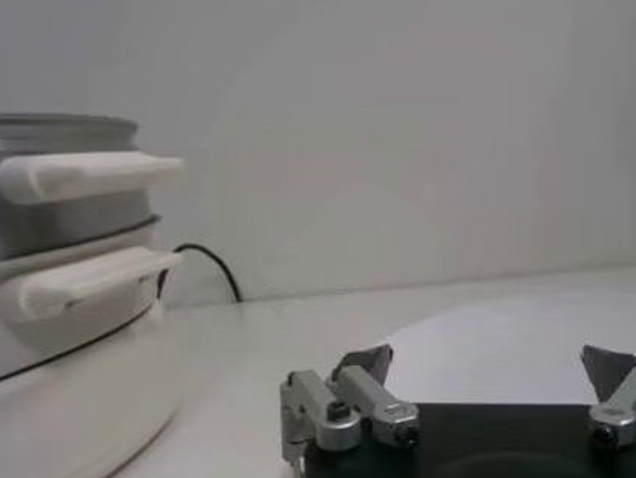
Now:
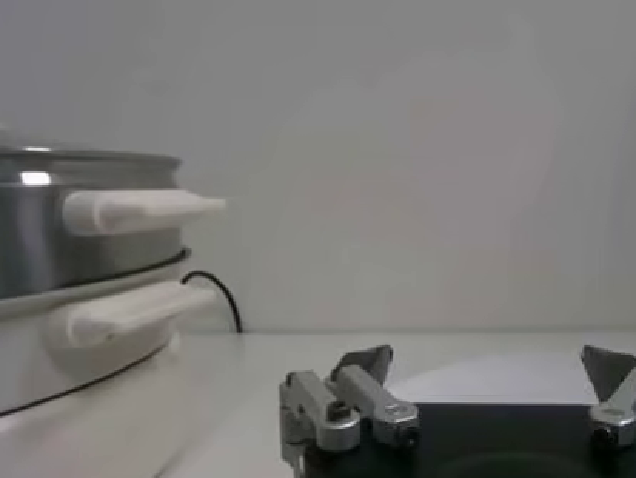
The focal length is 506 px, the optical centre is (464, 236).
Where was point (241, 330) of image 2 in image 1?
[239, 300]
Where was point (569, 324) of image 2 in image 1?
[569, 265]
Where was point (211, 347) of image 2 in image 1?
[210, 319]
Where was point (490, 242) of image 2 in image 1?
[481, 189]
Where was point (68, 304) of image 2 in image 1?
[20, 275]
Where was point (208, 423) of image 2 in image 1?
[205, 389]
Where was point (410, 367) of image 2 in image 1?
[410, 317]
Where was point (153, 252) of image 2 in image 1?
[112, 218]
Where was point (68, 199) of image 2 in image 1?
[1, 165]
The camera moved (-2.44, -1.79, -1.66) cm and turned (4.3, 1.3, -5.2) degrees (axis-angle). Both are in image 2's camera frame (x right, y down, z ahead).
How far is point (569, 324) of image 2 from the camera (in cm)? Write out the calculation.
Match in image 1: (569, 265)
Lens distortion: small
With the camera's turn undone = (569, 265) rotated by (-4.3, -1.3, 5.2) degrees = (553, 312)
Shift in x = 553 - 569 = -16 px
Pixels from centre = 553 - 464 = 89 px
Depth = (focal length * move right - pixels from centre * move ahead) / shift = (506 * (-2.44) - 89 * (-1.66)) / (-16) = (-1234.64 - (-147.74)) / (-16) = -1086.9 / (-16) = 67.9 cm
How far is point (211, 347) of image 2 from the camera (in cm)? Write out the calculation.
Match in image 1: (210, 319)
Lens distortion: small
With the camera's turn undone = (210, 319) rotated by (-4.3, -1.3, 5.2) degrees = (183, 335)
Shift in x = 183 - 211 = -28 px
Pixels from centre = 183 - 464 = -281 px
Depth = (focal length * move right - pixels from centre * move ahead) / shift = (506 * (-2.44) - (-281) * (-1.66)) / (-28) = (-1234.64 - 466.46) / (-28) = -1701.1 / (-28) = 60.8 cm
